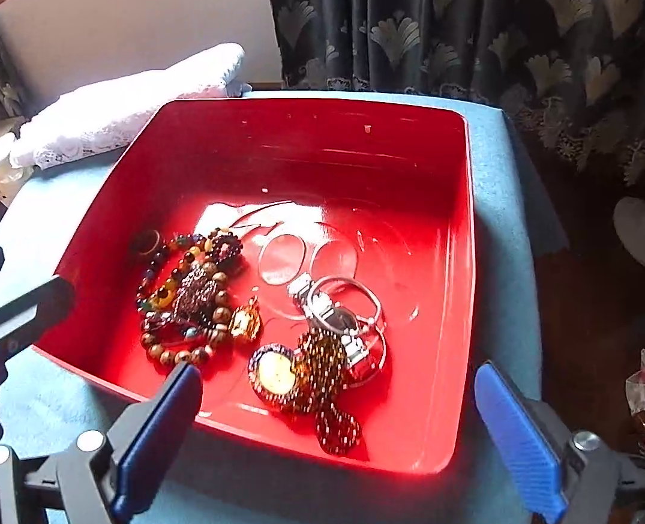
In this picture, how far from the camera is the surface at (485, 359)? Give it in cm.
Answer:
Somewhere near 20.8 centimetres.
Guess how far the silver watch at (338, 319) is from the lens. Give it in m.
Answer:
Roughly 0.217 metres.
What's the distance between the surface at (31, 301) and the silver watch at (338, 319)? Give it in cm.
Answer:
Estimated: 16.4 centimetres.
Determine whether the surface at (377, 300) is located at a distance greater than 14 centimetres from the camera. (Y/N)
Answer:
Y
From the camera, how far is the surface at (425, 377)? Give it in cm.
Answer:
Estimated at 20.8 centimetres.
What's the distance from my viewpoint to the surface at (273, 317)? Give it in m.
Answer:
Maybe 0.240 metres.
